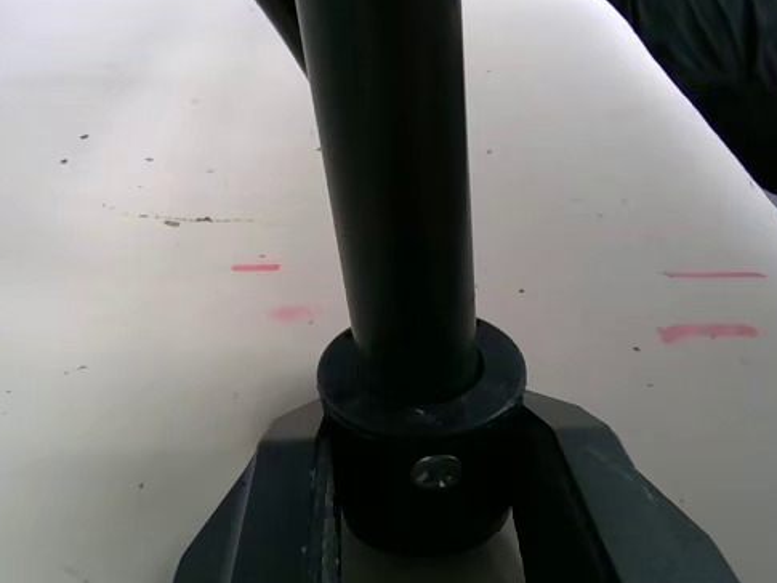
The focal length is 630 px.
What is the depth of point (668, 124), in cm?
19.3
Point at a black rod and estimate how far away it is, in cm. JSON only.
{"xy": [382, 28], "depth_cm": 5.8}
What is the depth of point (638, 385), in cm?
11.6
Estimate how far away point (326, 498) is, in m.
0.07
